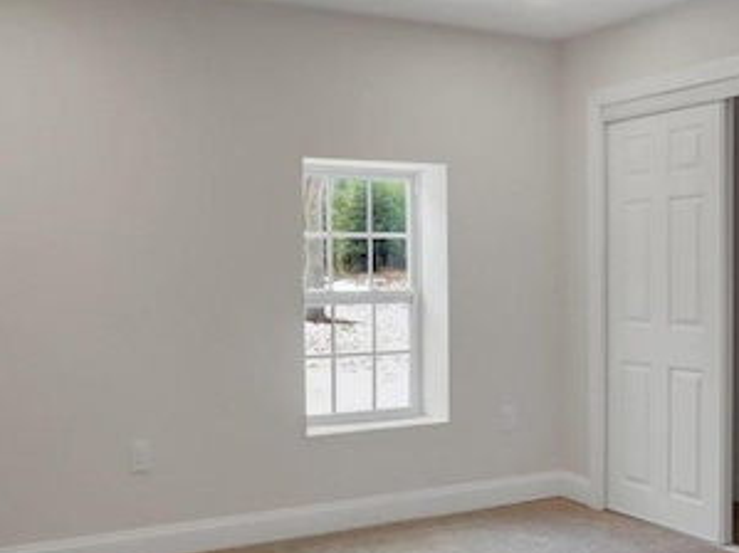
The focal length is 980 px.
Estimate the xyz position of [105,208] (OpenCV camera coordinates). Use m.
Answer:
(-1.11, -0.28, 4.16)

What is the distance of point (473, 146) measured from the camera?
5.02 m

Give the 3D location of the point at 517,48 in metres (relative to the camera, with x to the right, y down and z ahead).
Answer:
(0.78, -1.20, 5.14)

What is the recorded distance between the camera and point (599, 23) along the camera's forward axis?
4836 millimetres

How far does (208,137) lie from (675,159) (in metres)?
2.14

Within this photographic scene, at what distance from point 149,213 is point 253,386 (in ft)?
2.96

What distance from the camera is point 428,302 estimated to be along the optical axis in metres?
5.07

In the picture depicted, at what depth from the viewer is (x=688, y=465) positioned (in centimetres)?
450

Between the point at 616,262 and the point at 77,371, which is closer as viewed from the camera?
the point at 77,371

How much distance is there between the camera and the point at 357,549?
4.34 m

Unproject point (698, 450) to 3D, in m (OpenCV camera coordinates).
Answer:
(1.50, 0.80, 4.44)

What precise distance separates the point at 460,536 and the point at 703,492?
3.68ft

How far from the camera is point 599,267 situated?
497 cm

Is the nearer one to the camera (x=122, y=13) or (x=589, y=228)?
(x=122, y=13)

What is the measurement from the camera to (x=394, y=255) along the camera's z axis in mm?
5094

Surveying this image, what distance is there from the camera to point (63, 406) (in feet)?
13.4

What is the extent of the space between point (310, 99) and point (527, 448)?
215 centimetres

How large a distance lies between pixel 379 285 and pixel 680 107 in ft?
5.56

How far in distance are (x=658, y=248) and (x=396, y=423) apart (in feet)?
5.05

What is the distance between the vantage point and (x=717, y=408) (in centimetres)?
433
